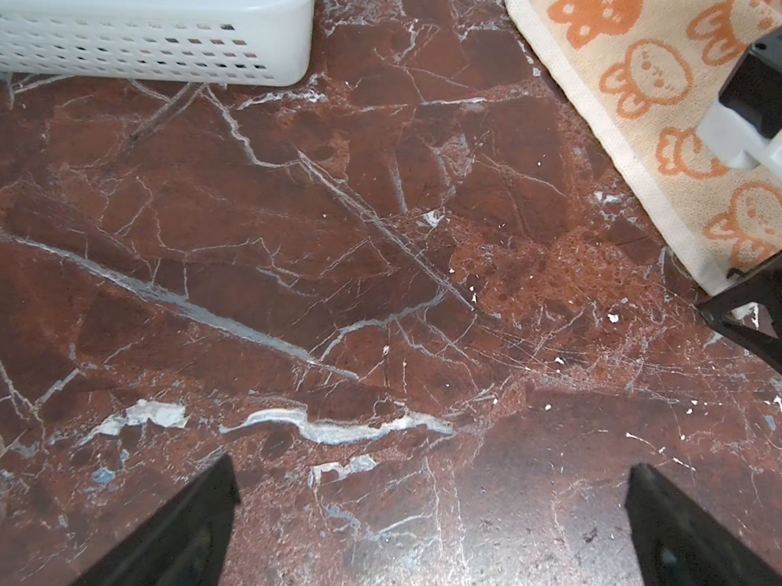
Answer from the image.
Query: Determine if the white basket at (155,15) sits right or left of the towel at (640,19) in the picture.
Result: left
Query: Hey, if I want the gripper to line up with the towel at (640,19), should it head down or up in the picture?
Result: up
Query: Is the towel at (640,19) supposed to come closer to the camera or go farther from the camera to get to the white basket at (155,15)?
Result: closer
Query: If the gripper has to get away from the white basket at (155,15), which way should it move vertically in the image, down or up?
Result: down
